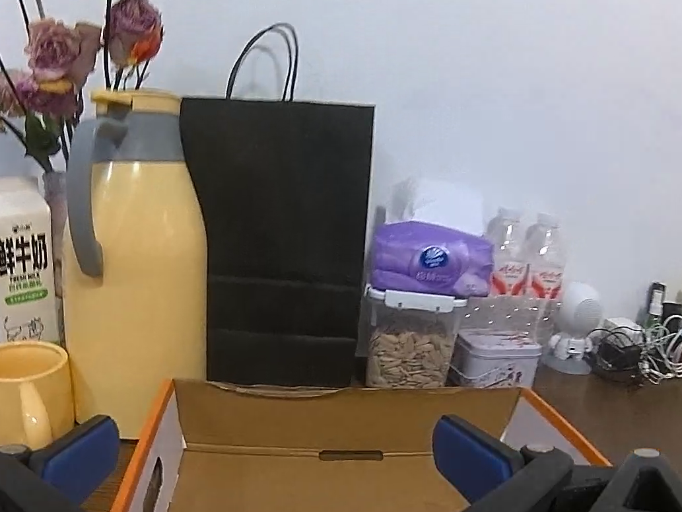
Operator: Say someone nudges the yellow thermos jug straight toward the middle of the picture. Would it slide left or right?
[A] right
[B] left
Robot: [A] right
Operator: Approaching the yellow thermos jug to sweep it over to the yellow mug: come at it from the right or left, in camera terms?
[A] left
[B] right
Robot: [B] right
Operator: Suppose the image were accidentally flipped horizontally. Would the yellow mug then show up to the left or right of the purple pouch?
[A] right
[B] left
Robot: [A] right
